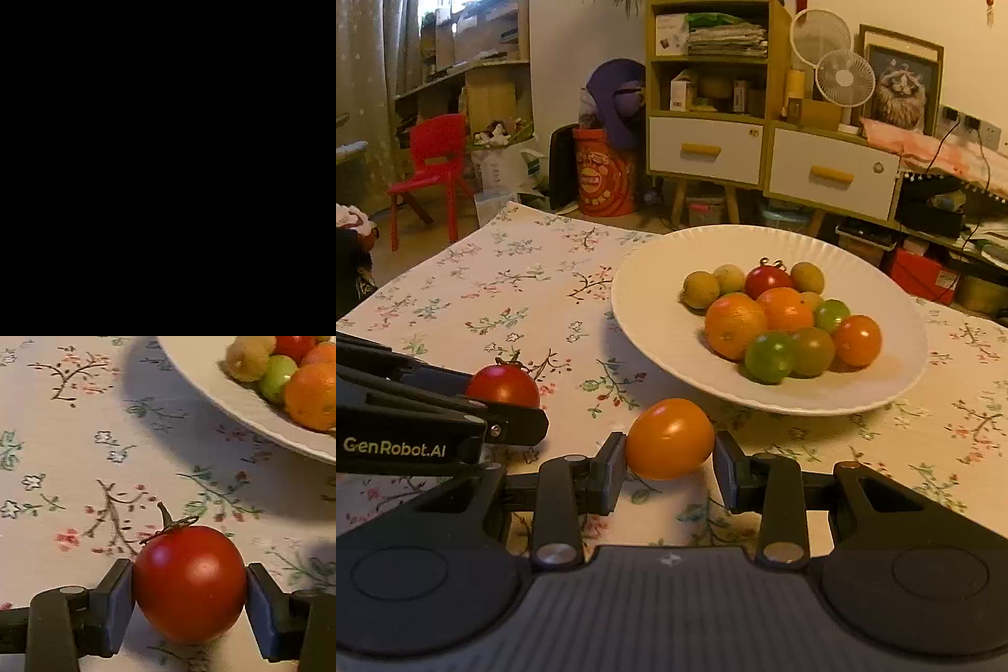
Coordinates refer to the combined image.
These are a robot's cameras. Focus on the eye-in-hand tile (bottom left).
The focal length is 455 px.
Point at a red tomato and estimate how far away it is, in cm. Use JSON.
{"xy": [189, 584], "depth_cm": 13.1}
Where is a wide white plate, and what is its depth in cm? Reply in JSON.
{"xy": [203, 344], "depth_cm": 26.3}
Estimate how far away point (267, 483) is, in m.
0.230
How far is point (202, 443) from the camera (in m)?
0.238
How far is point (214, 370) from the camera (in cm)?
25.0
